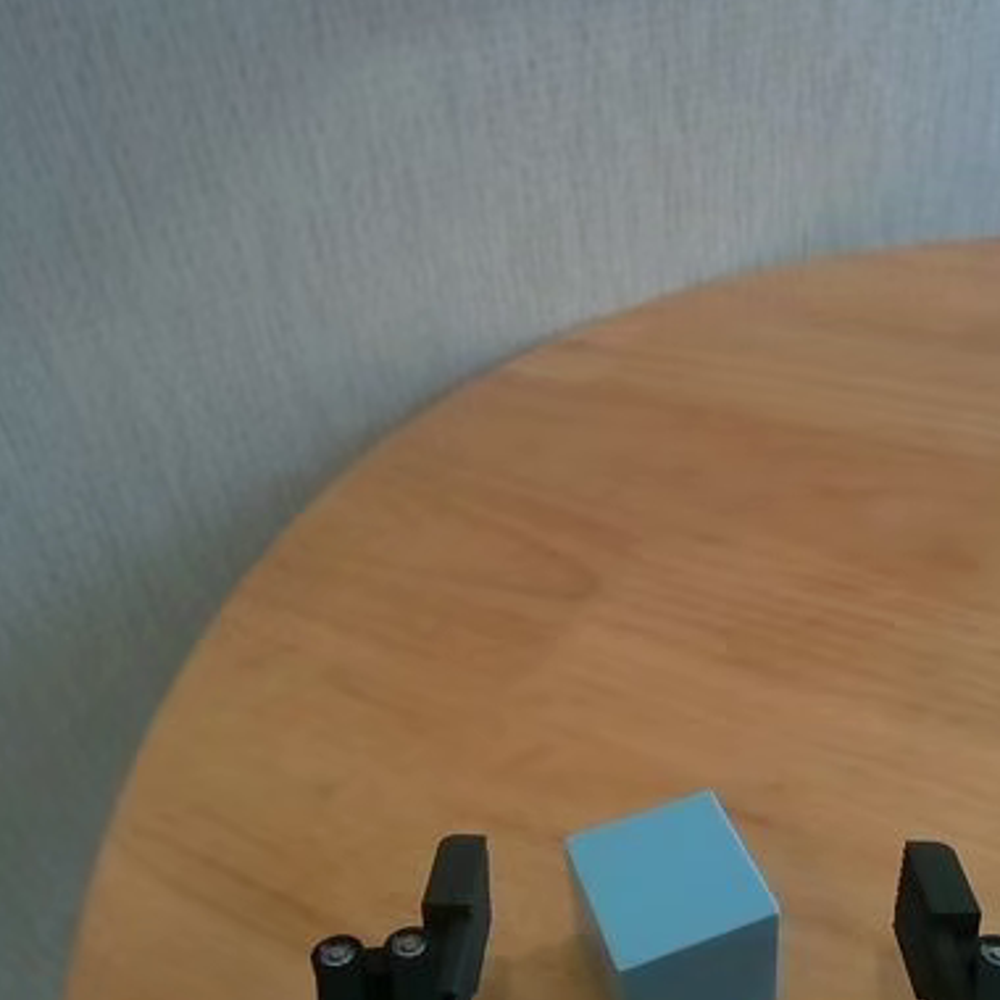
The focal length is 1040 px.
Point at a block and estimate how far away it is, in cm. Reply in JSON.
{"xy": [680, 906], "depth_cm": 17.5}
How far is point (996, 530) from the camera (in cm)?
30.5
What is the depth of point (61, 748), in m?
0.396
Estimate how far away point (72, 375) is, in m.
0.333
